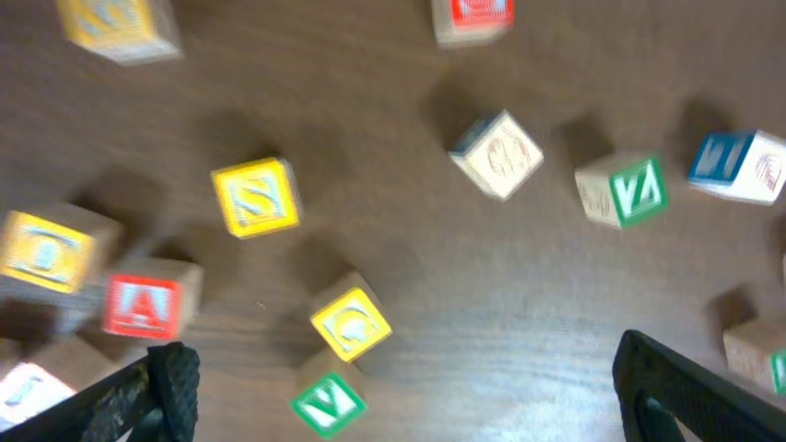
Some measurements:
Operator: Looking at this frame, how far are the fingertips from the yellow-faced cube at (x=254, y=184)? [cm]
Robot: approx. 12.1 cm
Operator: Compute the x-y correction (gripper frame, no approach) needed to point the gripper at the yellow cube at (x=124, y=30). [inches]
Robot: left: 4.4 in and up: 2.8 in
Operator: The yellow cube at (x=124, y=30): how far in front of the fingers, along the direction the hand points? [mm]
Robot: approx. 114 mm
